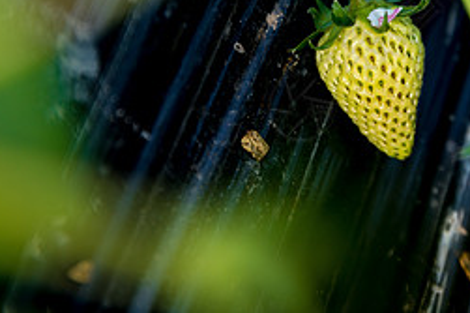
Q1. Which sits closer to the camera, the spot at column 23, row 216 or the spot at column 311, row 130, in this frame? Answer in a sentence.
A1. It looks like the spot at column 23, row 216 is nearer.

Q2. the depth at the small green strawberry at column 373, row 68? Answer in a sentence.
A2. The camera is 10.4 in from the small green strawberry at column 373, row 68.

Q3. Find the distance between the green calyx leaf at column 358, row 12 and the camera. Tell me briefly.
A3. 10.5 in or so.

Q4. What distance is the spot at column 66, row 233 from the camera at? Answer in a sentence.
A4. The spot at column 66, row 233 sits about 10.1 in away.

